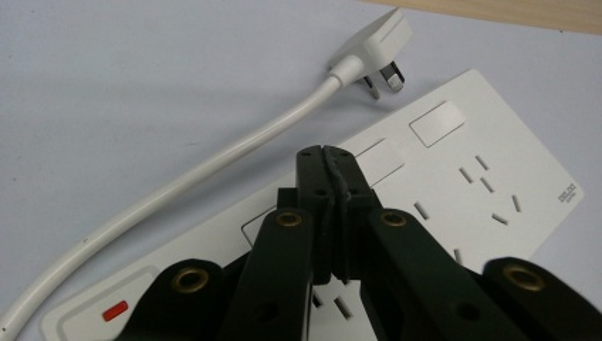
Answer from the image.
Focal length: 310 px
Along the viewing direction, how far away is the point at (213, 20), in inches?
Depth: 6.7 inches.

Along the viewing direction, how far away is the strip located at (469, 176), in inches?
Depth: 5.4 inches.

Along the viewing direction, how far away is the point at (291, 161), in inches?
Depth: 5.9 inches.

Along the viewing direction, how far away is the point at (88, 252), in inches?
Depth: 4.3 inches.

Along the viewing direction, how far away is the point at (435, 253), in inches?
Depth: 2.5 inches.

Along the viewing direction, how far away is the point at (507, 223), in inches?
Depth: 5.3 inches.

